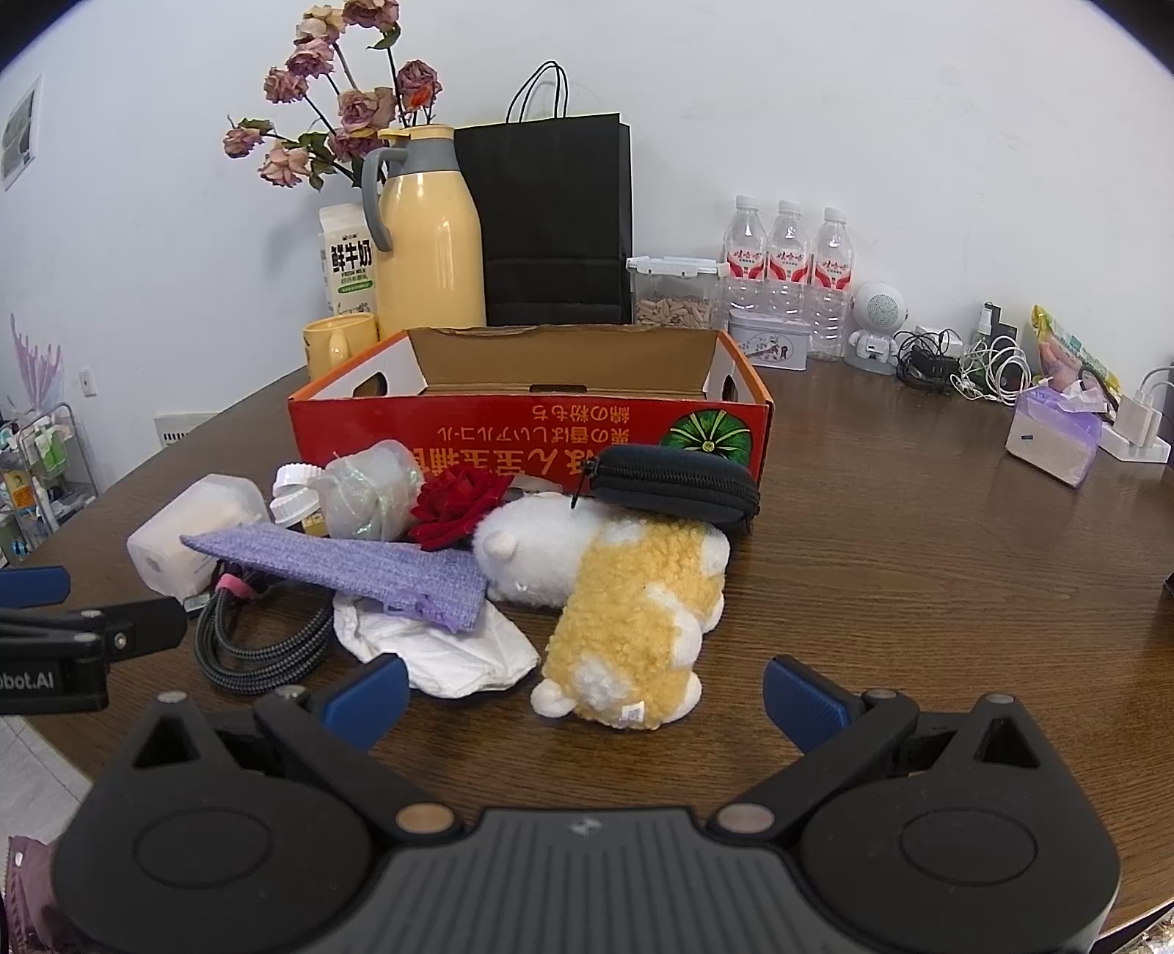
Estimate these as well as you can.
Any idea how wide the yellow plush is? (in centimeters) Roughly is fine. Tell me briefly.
About 5 centimeters across.
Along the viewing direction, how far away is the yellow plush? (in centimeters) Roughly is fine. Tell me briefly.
Maybe 18 centimeters.
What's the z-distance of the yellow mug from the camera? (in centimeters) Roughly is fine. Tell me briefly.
It's about 55 centimeters away.
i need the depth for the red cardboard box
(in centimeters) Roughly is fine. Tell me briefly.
About 33 centimeters from the camera.
